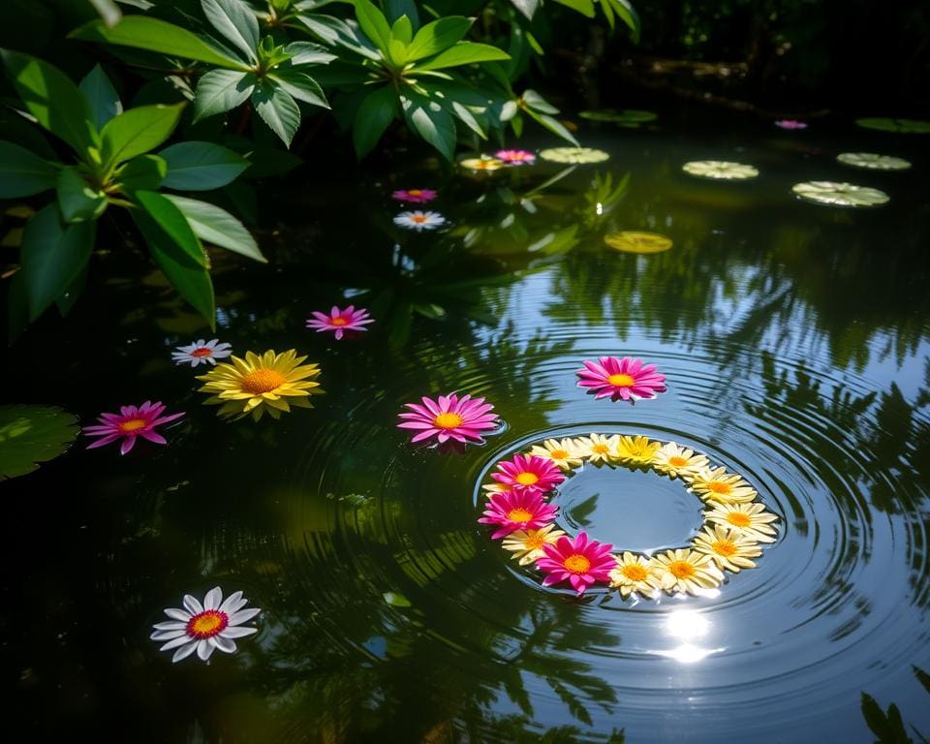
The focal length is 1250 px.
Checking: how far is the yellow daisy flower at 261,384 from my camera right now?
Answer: 105.4 centimetres
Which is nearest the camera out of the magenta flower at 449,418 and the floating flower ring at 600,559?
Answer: The floating flower ring
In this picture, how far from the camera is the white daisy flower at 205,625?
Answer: 81.9 centimetres
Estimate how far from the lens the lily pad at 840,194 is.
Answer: 157.7 centimetres
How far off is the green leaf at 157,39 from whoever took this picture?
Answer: 91.5 centimetres
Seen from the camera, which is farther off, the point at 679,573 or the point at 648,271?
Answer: The point at 648,271
